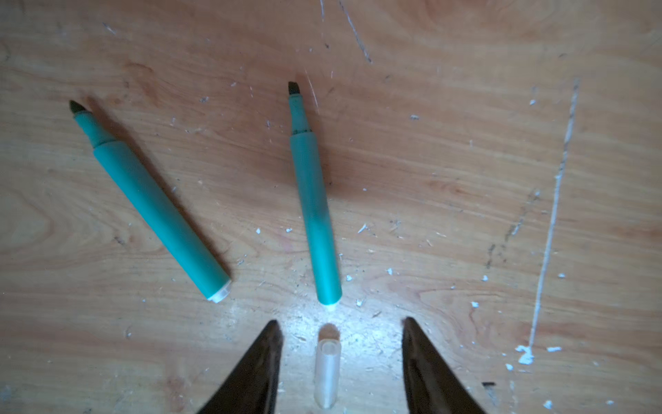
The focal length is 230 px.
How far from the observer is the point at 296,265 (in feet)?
0.484

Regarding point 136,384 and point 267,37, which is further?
point 136,384

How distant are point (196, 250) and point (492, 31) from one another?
0.207m

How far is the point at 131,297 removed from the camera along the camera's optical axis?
144 mm

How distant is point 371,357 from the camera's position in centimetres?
16.0

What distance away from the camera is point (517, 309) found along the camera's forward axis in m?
0.161

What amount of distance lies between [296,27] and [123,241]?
0.155 metres

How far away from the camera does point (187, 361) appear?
5.99 inches

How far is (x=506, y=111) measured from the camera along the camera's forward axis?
142 mm

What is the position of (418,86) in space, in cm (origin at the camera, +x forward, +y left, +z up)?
(13.7, -4.8, 6.2)

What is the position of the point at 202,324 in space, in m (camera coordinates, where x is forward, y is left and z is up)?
(0.149, 0.087, -0.075)

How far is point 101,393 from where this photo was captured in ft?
0.498

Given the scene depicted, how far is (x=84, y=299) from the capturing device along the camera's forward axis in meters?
0.143

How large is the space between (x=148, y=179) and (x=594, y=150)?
27.1 centimetres

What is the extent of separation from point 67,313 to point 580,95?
34.0 centimetres

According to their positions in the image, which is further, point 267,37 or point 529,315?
point 529,315

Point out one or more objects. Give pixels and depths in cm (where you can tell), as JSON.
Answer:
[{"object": "tabletop", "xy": [465, 179], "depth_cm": 14.6}, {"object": "clear cap", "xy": [327, 369]}]
